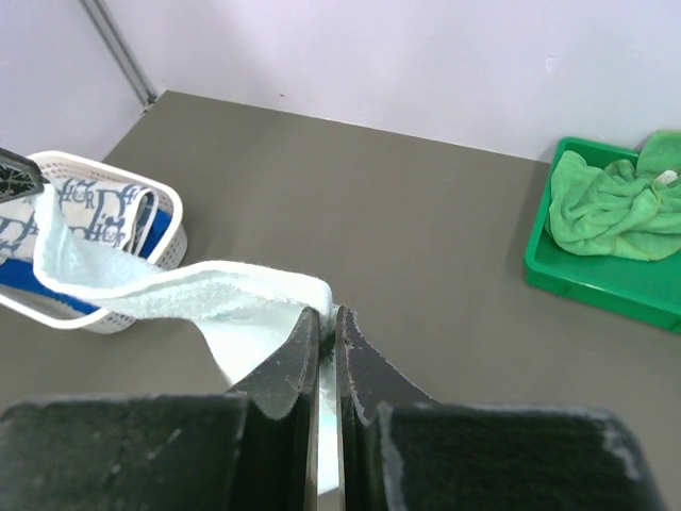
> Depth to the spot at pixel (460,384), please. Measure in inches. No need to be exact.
20 inches.
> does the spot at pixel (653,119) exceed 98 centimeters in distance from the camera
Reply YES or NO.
NO.
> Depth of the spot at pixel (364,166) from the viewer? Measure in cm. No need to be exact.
71 centimeters.
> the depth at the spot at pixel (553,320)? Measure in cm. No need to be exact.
53 centimeters.
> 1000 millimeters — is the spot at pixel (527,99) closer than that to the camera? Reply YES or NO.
YES.
